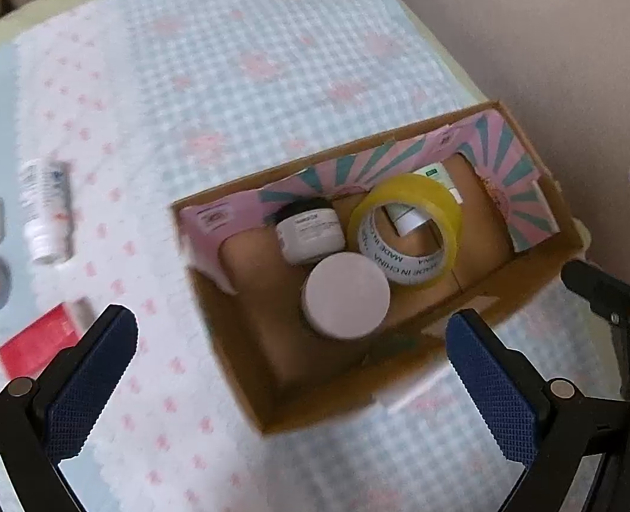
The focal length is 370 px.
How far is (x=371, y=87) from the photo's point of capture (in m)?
0.39

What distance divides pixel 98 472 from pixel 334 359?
0.864 feet

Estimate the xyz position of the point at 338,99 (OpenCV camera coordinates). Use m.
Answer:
(0.028, -0.175, 0.386)

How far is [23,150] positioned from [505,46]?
0.76m

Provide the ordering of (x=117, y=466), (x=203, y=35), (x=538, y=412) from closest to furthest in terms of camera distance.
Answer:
(x=538, y=412), (x=117, y=466), (x=203, y=35)

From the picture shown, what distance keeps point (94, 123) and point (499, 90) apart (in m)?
0.66

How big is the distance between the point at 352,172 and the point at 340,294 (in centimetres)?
10.5

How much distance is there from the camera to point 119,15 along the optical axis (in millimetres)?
378

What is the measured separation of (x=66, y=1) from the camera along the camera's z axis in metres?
0.38

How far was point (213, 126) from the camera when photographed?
361 mm

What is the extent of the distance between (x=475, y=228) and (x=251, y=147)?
0.829ft

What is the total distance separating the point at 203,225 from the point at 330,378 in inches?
6.75

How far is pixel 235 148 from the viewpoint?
0.36m

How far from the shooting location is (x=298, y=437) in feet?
1.01

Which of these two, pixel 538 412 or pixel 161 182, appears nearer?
pixel 538 412

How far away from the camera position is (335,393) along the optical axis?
0.830ft

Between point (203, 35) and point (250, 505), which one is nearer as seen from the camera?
point (250, 505)

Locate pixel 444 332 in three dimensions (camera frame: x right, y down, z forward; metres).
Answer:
(0.100, 0.061, 0.270)

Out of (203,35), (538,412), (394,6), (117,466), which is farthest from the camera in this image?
(394,6)

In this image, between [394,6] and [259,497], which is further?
[394,6]

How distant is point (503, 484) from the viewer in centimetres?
30.4

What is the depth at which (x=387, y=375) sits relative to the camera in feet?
0.80

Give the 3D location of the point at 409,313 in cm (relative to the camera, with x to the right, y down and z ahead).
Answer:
(9.1, 5.6, 34.3)
